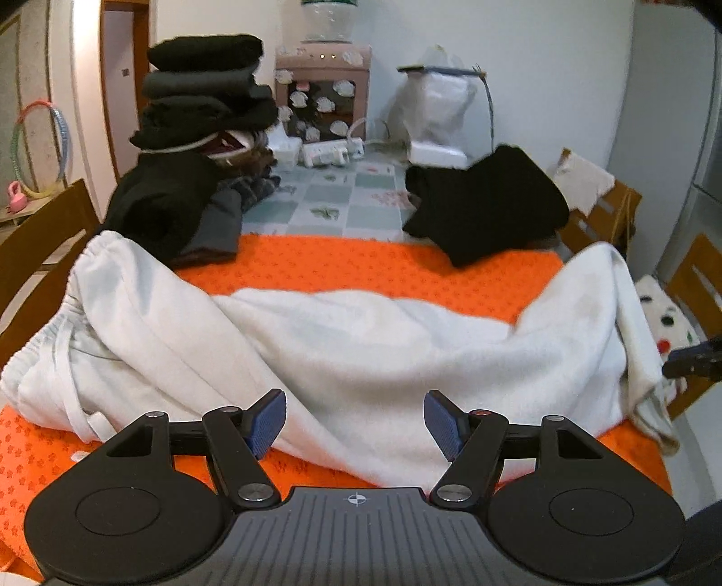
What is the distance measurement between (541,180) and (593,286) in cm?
28.4

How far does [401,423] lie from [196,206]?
0.40 metres

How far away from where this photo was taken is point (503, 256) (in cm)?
53.5

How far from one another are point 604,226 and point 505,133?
0.51m

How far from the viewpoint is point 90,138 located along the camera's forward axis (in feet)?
5.83

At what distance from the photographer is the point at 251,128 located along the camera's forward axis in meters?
0.51

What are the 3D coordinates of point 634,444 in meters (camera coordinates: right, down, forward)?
(0.314, 0.145, 0.267)

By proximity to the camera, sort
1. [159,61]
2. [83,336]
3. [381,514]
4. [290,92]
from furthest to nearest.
1. [290,92]
2. [159,61]
3. [83,336]
4. [381,514]

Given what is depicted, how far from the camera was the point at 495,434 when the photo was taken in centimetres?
8.5

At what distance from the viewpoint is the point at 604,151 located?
1.06m

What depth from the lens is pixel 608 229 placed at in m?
0.87

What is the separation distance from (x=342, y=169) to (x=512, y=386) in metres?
0.75

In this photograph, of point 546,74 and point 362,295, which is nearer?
point 362,295

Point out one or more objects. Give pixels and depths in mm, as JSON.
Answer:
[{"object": "black garment", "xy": [488, 203], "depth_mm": 491}, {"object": "orange mat", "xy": [316, 266], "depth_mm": 476}]

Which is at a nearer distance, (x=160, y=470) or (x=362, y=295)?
(x=160, y=470)

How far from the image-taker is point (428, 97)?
2.289 ft

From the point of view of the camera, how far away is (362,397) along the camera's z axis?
249 millimetres

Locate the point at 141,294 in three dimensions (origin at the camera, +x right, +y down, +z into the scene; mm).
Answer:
(-234, -24, 317)
